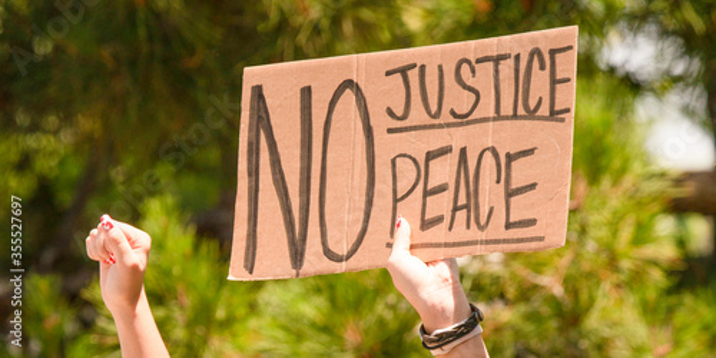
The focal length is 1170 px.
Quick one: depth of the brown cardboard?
Around 1.44 metres.
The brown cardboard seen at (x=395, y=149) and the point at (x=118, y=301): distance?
Around 0.38 metres.
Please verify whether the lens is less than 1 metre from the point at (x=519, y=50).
No.
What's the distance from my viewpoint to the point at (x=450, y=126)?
Around 1.41 metres.
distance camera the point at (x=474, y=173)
Around 1.39 metres.
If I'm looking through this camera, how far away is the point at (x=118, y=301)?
Around 1.40 metres.
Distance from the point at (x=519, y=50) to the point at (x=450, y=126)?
Around 0.12 metres.
